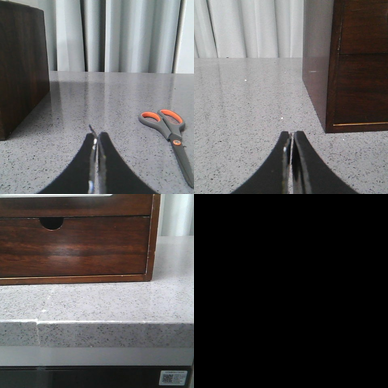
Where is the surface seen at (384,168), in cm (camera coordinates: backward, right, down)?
(-23.2, 10.7, 8.1)

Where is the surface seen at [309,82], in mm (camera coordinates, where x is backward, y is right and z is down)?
(-414, 38, -31)

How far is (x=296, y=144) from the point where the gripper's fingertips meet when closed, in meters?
0.023

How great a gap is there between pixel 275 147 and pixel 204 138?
0.230m

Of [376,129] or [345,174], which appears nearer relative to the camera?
[345,174]

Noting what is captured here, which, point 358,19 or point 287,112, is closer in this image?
point 358,19

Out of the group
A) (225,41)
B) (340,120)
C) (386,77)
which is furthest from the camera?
(225,41)

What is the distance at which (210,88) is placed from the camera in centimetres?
47.0

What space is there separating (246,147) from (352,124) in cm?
15.2

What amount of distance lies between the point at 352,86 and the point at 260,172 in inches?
8.61

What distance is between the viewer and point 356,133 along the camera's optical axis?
11.59 inches

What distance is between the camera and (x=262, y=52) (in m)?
0.750

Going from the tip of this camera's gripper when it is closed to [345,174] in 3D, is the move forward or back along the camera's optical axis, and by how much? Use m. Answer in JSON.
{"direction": "forward", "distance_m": 0.107}

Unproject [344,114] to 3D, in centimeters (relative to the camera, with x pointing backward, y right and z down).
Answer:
(-28.3, 7.5, 2.5)

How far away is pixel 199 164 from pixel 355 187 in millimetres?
177

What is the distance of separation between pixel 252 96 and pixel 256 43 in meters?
0.375

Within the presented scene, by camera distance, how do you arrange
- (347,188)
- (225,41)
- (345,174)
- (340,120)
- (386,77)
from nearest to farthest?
1. (347,188)
2. (345,174)
3. (386,77)
4. (340,120)
5. (225,41)

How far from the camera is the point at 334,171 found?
0.749 ft

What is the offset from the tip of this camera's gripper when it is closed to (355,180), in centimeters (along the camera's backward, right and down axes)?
(-9.9, 6.8, 6.0)

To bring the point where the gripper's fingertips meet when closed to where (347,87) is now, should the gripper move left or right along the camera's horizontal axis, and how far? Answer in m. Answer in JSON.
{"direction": "right", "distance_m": 0.075}

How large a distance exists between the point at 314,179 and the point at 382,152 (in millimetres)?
221

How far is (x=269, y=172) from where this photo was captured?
73 mm

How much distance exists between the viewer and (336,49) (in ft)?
0.803

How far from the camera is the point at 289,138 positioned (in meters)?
0.102

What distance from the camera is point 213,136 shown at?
0.956ft

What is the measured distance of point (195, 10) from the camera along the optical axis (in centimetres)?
68.3

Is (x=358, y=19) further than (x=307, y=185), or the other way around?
(x=358, y=19)
